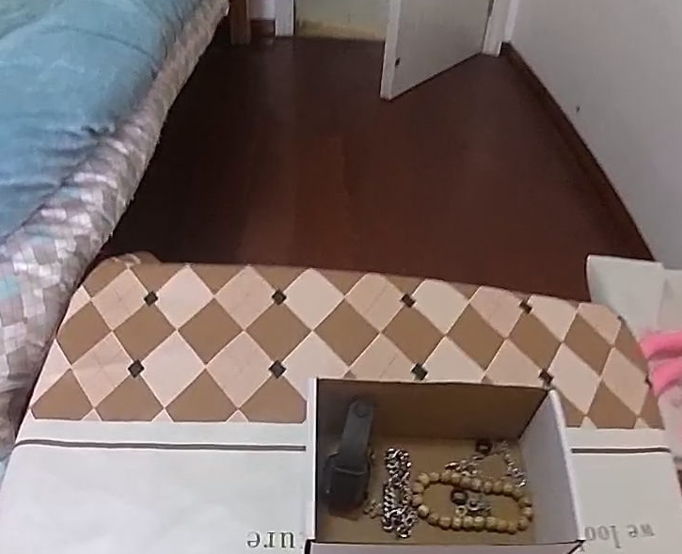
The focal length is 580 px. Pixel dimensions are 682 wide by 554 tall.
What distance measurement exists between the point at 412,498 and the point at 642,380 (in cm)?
28.6

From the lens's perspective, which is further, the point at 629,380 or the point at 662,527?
the point at 629,380

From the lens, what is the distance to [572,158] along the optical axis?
1759 mm

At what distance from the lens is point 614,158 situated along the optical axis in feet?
4.920

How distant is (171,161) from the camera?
153.3cm

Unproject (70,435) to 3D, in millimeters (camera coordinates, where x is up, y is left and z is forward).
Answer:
(-119, 218, 415)

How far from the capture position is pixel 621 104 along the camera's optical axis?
1.446 m

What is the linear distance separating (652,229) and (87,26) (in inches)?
50.18

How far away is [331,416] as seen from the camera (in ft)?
1.355

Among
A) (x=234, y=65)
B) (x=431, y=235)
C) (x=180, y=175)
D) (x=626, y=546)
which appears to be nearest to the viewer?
(x=626, y=546)

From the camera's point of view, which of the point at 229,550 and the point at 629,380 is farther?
the point at 629,380

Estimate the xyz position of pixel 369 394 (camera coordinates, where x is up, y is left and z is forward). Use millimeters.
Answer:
(-82, -20, 401)

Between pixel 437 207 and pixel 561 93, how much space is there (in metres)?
0.809

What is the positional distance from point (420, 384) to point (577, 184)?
146.7 centimetres

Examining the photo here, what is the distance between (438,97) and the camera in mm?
1960

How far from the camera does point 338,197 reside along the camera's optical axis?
1452 mm

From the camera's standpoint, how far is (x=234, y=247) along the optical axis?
1.283m

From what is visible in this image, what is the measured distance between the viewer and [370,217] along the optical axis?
1.399m

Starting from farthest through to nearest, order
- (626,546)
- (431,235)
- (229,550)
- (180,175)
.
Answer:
1. (180,175)
2. (431,235)
3. (626,546)
4. (229,550)

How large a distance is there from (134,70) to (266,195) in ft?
2.372

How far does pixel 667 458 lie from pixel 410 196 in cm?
110.2

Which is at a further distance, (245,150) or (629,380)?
(245,150)

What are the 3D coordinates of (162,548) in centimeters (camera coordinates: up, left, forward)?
(-18.6, 12.4, 35.5)
